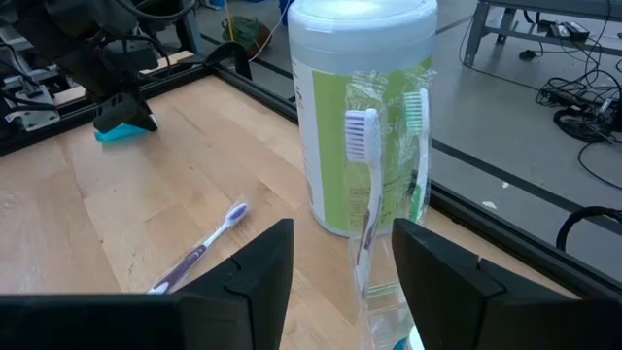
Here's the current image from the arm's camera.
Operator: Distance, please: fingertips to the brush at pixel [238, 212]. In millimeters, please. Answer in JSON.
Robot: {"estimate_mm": 257}
